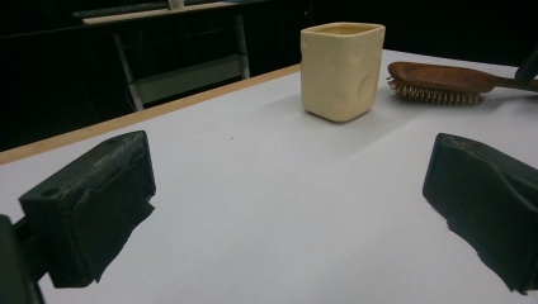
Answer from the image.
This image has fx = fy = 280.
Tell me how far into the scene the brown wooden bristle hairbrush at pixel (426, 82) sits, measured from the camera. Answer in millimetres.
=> 379mm
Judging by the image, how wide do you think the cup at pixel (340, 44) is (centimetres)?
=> 9.8cm
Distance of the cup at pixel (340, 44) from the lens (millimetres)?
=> 304mm
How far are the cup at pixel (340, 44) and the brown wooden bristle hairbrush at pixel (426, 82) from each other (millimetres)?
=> 160mm
